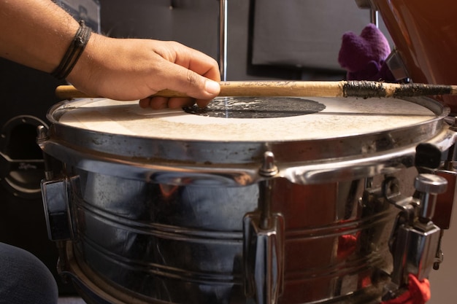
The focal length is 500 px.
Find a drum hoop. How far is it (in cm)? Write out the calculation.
Position in the image: (249, 165)
Endpoints: (47, 153), (453, 141)
Span in pixels = sqrt((453 - 47)^2 + (153 - 141)^2) = 406 px
True span ≈ 34.5 cm
Distance = focal length * true span / span in pixels = 500 * 34.5 / 406 = 42.5 cm
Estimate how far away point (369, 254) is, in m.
0.474
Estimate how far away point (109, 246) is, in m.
0.494
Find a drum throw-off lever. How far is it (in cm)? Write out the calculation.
Position in the image: (415, 230)
Endpoints: (404, 287), (425, 173)
Span in pixels = sqrt((425 - 404)^2 + (287 - 173)^2) = 116 px
True span ≈ 10.1 cm
Distance = focal length * true span / span in pixels = 500 * 10.1 / 116 = 43.5 cm
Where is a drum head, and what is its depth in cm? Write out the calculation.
Position in the image: (243, 129)
Endpoints: (50, 132), (442, 126)
Span in pixels = sqrt((442 - 50)^2 + (132 - 126)^2) = 392 px
True span ≈ 37.5 cm
Distance = focal length * true span / span in pixels = 500 * 37.5 / 392 = 47.8 cm
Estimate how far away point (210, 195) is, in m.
0.433
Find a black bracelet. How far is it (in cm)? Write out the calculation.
Position in the image: (73, 52)
Endpoints: (58, 78), (87, 26)
Span in pixels = sqrt((87 - 58)^2 + (78 - 26)^2) = 60 px
True span ≈ 6.1 cm
Distance = focal length * true span / span in pixels = 500 * 6.1 / 60 = 50.8 cm
